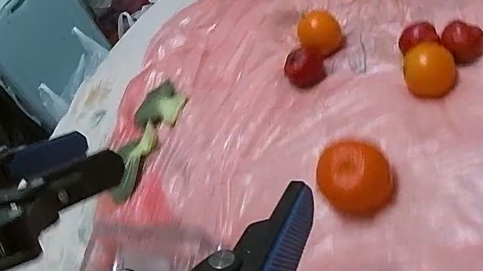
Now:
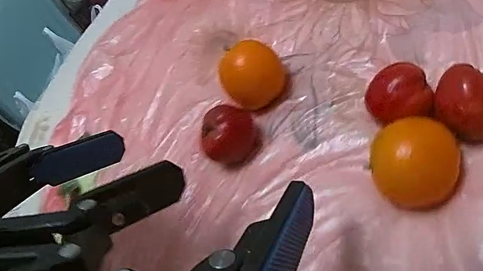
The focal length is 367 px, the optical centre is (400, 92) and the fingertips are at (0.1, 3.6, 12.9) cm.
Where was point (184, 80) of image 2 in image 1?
[263, 41]
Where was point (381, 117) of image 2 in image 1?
[409, 50]
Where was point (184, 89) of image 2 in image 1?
[264, 45]
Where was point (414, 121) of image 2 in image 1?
[429, 44]
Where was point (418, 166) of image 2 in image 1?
[431, 67]
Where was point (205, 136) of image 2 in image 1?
[289, 64]
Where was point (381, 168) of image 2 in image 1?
[409, 69]
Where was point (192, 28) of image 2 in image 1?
[264, 9]
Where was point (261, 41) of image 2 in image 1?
[327, 12]
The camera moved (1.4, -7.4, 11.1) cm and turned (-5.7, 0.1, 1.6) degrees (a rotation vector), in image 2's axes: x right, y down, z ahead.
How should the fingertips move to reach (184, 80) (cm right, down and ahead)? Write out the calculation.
Same point in image 1: (263, 41)
Lens distortion: too large to triangulate
Estimated depth ≈ 23.0 cm
Right of the camera ≈ -15.4 cm
Down from the camera ≈ -0.8 cm
From the fingertips = (right, down, depth) - fingertips = (-15.4, -0.8, 23.0) - (0.1, 3.6, 12.9) = (-15.5, -4.4, 10.1) cm
Is that point where the fingertips would close? no
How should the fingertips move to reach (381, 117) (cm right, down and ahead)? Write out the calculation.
Same point in image 1: (409, 50)
Lens distortion: small
With the camera's turn undone = (409, 50) rotated by (5.7, -0.1, -1.6) degrees = (407, 12)
Shift in y = 12 - 117 = -105 px
Pixels from centre = 12 - 92 = -80 px
Depth = (focal length · move down - pixels from centre · move ahead) / shift = (367 · (-7.4) - (-80) · 11.1) / (-105) = (-2715.8 - (-888)) / (-105) = -1827.8 / (-105) = 17.4 cm
Right of the camera = (x - centre x) · depth / focal length = (381 - 400) · 17.4 / 367 = -0.9 cm
Down from the camera = (y - centre y) · depth / focal length = (117 - 92) · 17.4 / 367 = 1.2 cm
From the fingertips = (right, down, depth) - fingertips = (-0.9, 1.2, 17.4) - (0.1, 3.6, 12.9) = (-1.0, -2.4, 4.5) cm
Is that point where the fingertips would close? no
